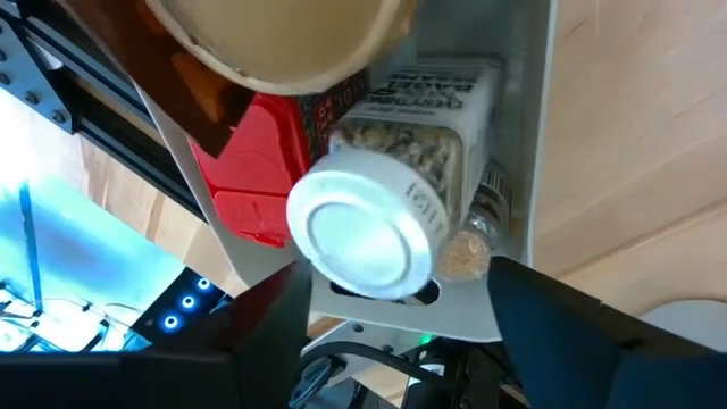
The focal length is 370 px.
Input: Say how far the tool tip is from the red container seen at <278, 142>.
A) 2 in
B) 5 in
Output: A
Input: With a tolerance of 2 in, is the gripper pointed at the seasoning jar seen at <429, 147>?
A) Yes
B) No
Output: A
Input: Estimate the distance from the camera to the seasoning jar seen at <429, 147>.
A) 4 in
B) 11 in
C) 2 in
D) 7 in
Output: A
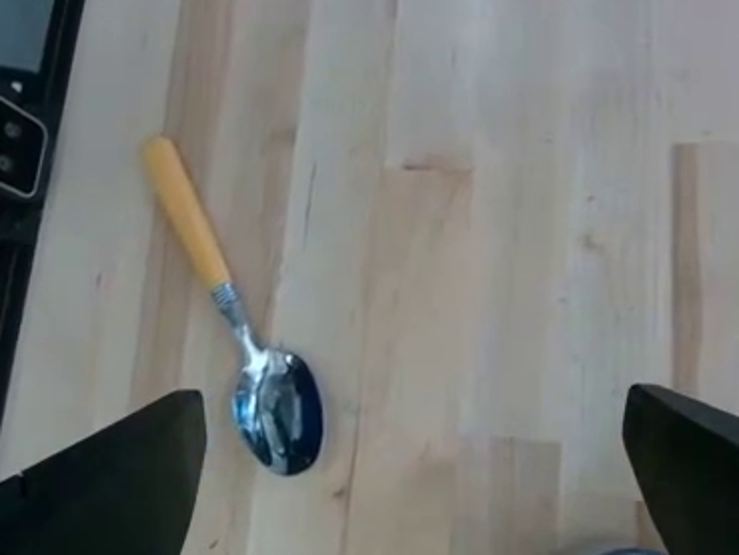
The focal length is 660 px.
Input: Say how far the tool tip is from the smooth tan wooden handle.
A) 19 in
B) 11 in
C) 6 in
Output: B
